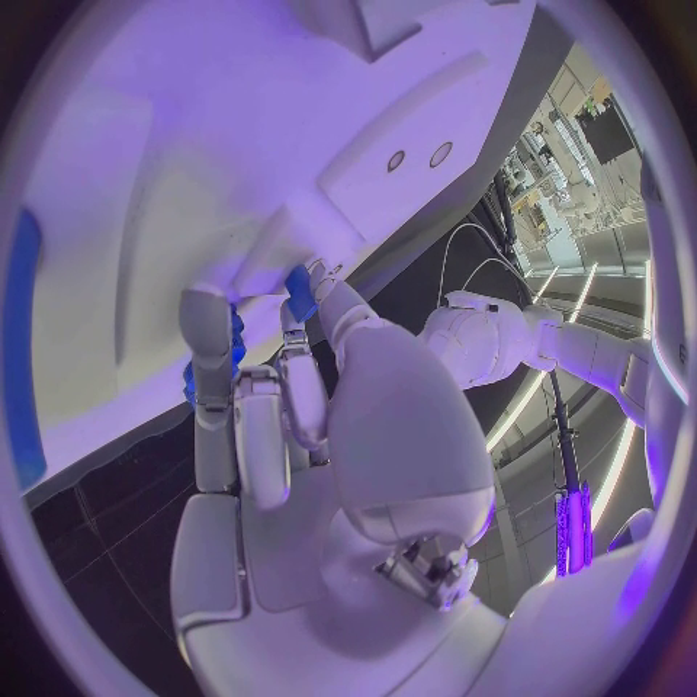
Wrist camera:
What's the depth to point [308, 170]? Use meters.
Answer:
Approximately 0.073 m
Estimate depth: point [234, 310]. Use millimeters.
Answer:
Approximately 117 mm
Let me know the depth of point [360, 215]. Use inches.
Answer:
Approximately 4.7 in
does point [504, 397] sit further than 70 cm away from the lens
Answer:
Yes
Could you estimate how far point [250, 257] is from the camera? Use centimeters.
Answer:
Approximately 9.2 cm
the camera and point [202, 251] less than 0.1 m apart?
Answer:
Yes
